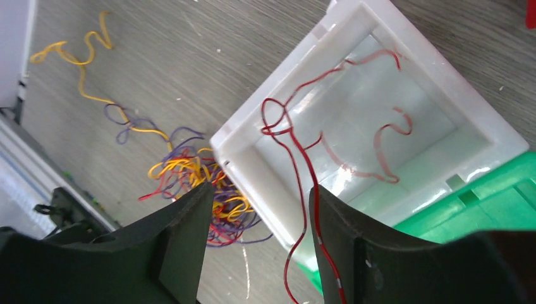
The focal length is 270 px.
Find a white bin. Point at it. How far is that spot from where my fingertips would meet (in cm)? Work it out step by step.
Where the fingertips would meet: pixel (259, 188), depth ≈ 14.9 cm
White bin: pixel (462, 142), depth ≈ 15.7 cm
Forward = object depth - fingertip depth = 15.7 - 14.9 = 0.8 cm
Right of the fingertips ≈ 11.8 cm
Down from the fingertips ≈ -2.6 cm
Total distance = sqrt(forward^2 + right^2 + down^2) = sqrt(0.8^2 + 11.8^2 + (-2.6)^2) = 12.1 cm
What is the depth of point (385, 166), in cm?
22.9
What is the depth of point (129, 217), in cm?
38.5
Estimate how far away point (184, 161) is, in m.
0.286
